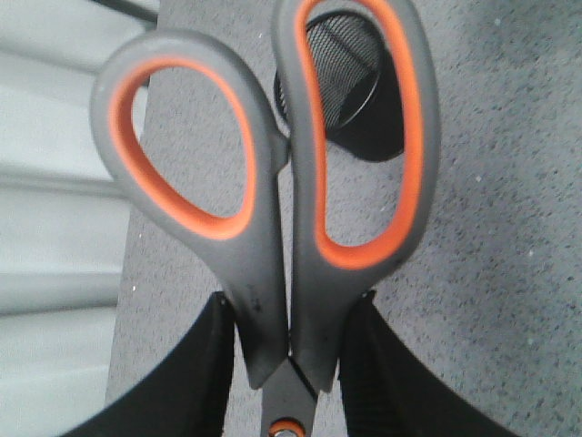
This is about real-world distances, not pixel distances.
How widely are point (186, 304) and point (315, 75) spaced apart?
1.403 ft

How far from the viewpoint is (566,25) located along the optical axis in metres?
0.32

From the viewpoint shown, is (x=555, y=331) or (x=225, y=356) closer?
(x=225, y=356)

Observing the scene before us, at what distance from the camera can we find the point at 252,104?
0.09 meters

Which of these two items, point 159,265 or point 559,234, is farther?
point 159,265

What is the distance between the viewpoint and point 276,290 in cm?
9.9

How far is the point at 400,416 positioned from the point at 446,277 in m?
0.29

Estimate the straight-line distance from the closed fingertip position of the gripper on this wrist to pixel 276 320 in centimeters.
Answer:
1.8

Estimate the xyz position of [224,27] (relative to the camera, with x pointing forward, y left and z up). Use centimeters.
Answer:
(52.5, 7.9, 20.1)

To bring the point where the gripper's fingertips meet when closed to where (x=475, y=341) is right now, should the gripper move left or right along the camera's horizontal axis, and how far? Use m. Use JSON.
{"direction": "right", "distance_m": 0.129}

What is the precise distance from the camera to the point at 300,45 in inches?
3.63

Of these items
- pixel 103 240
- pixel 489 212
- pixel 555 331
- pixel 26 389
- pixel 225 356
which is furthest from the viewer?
pixel 103 240

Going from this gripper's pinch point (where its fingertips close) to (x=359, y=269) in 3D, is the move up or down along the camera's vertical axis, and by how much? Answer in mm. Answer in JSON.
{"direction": "up", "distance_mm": 18}

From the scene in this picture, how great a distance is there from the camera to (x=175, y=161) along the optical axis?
53.4 cm

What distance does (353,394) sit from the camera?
95 mm

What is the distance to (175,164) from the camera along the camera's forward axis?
533 mm

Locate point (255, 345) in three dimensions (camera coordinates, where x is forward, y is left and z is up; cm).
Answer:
(10.3, 0.8, -3.3)

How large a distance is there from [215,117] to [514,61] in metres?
0.31

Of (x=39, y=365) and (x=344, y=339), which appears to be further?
(x=39, y=365)

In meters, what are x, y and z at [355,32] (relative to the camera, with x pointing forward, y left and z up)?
(0.321, -0.045, 0.120)

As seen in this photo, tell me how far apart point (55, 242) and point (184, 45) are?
46.6cm

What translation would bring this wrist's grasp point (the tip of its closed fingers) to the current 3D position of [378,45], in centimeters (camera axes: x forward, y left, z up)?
(19.5, -6.1, 14.0)

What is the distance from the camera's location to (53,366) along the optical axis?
476 millimetres

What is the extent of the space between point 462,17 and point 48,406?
1.840 ft

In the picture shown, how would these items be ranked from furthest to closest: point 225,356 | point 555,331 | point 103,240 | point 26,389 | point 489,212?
point 103,240
point 26,389
point 489,212
point 555,331
point 225,356

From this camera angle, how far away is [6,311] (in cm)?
46.8

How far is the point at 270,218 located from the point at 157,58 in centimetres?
3.9
